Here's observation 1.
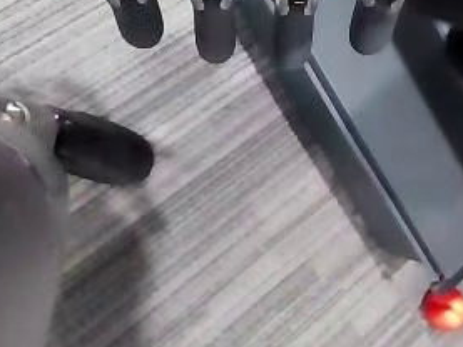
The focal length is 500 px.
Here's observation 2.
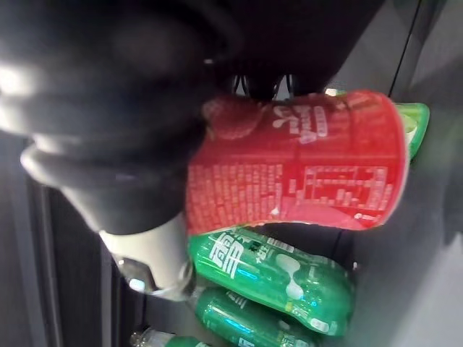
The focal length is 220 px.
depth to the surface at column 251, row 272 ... 21.1 cm
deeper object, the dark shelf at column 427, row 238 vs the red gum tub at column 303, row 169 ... The dark shelf
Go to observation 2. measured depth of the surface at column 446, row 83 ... 15.1 cm
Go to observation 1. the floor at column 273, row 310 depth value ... 63.9 cm
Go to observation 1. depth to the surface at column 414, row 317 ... 70.0 cm
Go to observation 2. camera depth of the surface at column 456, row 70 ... 14.1 cm
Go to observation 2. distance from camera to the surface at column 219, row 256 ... 22.9 cm
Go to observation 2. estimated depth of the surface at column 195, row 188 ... 7.9 cm
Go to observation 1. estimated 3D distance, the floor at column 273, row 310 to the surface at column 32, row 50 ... 40.5 cm
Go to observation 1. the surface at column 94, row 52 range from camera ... 55.4 cm
